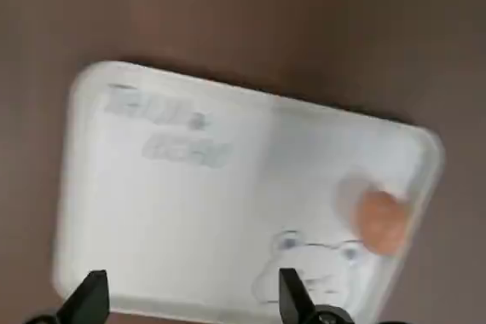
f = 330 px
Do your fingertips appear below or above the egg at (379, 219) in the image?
Below.
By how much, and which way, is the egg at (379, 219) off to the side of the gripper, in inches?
Right: 5.8 inches.
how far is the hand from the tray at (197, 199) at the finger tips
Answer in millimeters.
Approximately 136 millimeters.
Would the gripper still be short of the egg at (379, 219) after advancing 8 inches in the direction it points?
Nope.
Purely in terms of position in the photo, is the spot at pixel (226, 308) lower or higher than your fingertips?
Lower.
